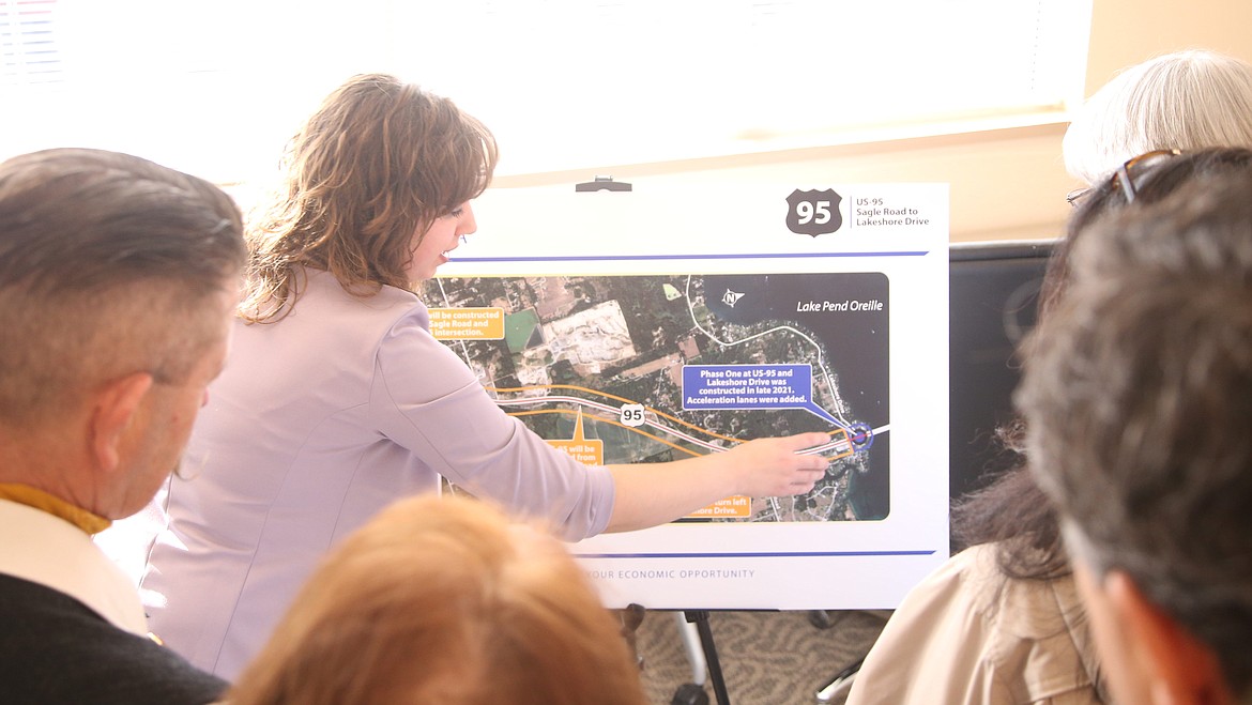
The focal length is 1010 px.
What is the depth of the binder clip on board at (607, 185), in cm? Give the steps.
Opposite edges: (575, 186), (632, 185)
Physical size ≈ 11.6 cm
Size in pixels = √((632 − 575)² + (186 − 185)²) = 57 px
Depth = focal length × physical size ÷ size in pixels = 1010 × 11.6 ÷ 57 = 205.5 cm
